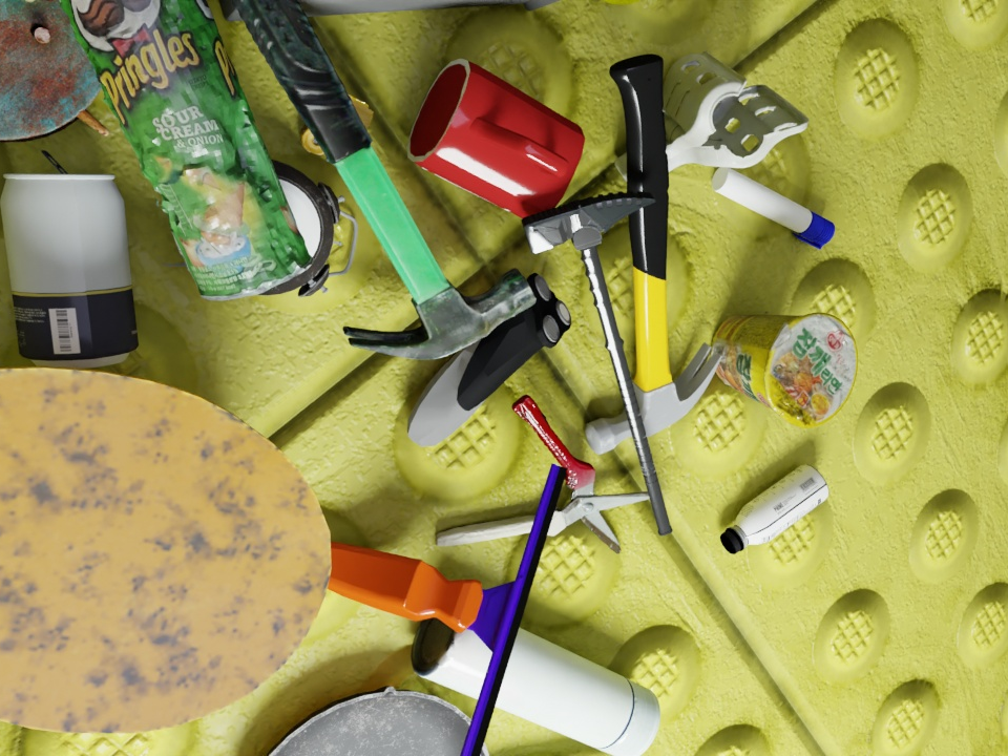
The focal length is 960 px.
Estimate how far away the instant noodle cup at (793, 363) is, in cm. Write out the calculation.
Edge pixels: (716, 370), (855, 370)
Actual size ≈ 12.3 cm
Apparent size = 855 − 716 = 139 px
Distance = focal length × actual size ÷ apparent size = 960 × 12.3 ÷ 139 = 84.9 cm
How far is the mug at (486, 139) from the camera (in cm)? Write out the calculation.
Edge pixels: (422, 103), (572, 178)
Actual size ≈ 11.8 cm
Apparent size = √((572 − 422)² + (178 − 103)²) = 168 px
Distance = focal length × actual size ÷ apparent size = 960 × 11.8 ÷ 168 = 67.4 cm
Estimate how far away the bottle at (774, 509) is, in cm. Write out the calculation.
Edge pixels: (723, 547), (822, 477)
Actual size ≈ 11.6 cm
Apparent size = √((822 − 723)² + (547 − 477)²) = 121 px
Distance = focal length × actual size ÷ apparent size = 960 × 11.6 ÷ 121 = 92.0 cm
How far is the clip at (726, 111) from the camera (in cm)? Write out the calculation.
Edge pixels: (664, 118), (807, 118)
Actual size ≈ 11.2 cm
Apparent size = 807 − 664 = 143 px
Distance = focal length × actual size ÷ apparent size = 960 × 11.2 ÷ 143 = 75.2 cm
